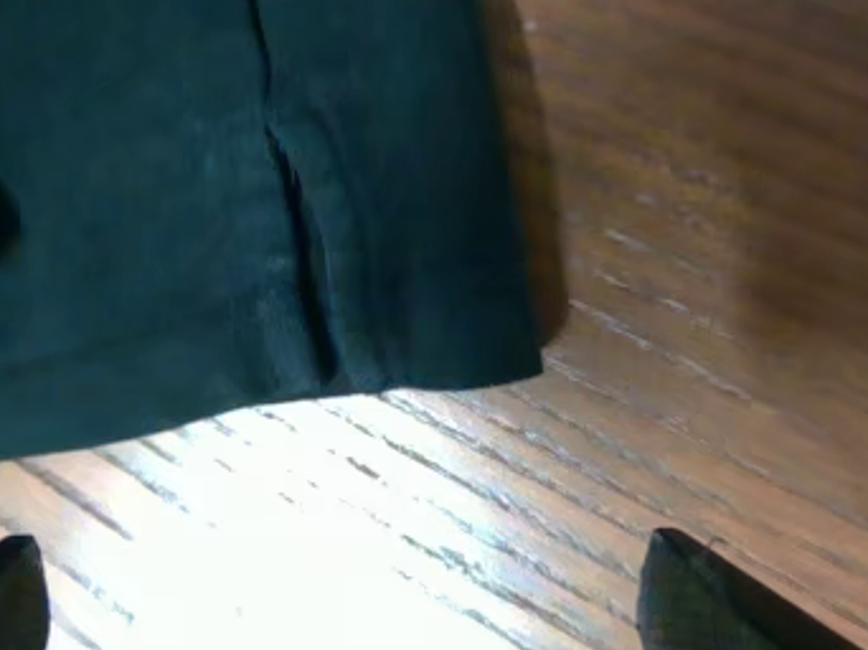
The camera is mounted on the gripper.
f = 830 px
The gap between the jaw tips and the black cloth at pixel (21, 179) is about ten centimetres.
